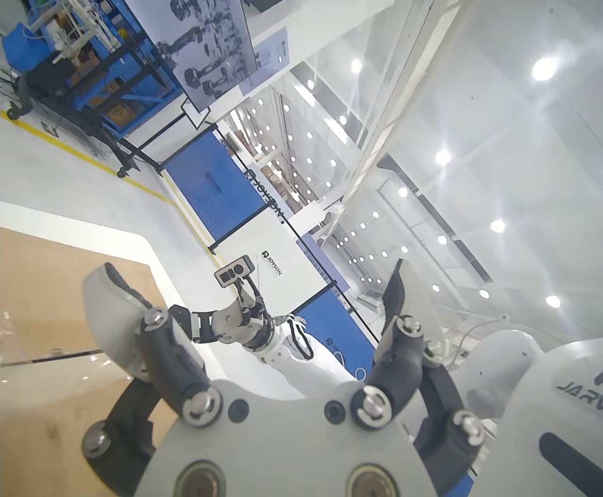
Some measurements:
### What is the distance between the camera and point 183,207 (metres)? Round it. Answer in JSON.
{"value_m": 3.2}

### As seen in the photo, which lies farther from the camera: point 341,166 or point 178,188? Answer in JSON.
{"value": "point 341,166"}

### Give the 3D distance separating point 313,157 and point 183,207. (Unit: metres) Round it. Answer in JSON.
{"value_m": 3.8}

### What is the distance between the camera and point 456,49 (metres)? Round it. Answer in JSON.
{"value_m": 3.2}

